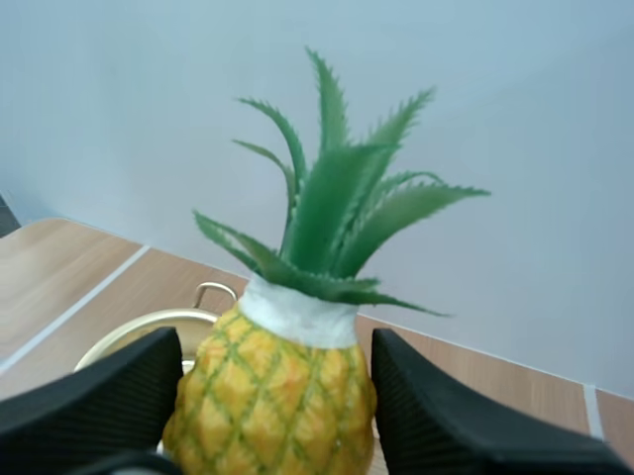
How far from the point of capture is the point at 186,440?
0.094m

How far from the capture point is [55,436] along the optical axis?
6.7 centimetres

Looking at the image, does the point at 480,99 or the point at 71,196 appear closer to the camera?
the point at 480,99

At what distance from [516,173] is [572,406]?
275mm

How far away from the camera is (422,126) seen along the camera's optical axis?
318mm

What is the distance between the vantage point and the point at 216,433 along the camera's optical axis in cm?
8.9

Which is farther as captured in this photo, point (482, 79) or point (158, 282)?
point (158, 282)

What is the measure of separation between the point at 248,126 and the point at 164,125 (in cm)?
11.2

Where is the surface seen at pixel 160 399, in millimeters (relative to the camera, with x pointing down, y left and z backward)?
(44, 44, -105)

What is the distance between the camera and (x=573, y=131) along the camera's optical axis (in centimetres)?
27.6

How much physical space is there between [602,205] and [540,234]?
5.2 cm

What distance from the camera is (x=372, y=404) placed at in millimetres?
107

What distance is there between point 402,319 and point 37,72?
0.537 metres

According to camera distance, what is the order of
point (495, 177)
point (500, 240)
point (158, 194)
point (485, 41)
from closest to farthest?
1. point (485, 41)
2. point (495, 177)
3. point (500, 240)
4. point (158, 194)

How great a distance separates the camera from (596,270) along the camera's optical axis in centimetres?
34.1

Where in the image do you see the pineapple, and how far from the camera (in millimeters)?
[272, 396], 88 millimeters

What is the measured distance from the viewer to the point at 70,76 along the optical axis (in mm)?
442

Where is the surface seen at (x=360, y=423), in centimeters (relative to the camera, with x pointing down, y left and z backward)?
(4.7, -1.1, -9.9)
